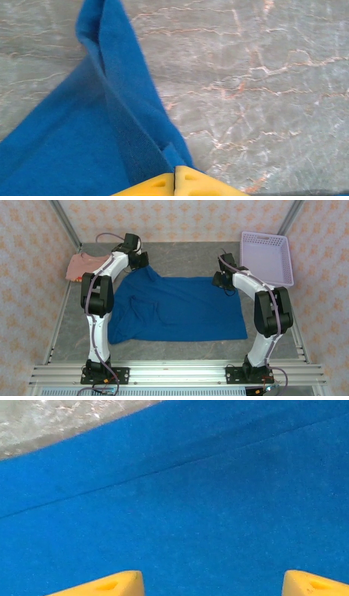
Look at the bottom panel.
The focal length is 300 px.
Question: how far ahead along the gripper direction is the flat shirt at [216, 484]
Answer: Around 57 mm forward.

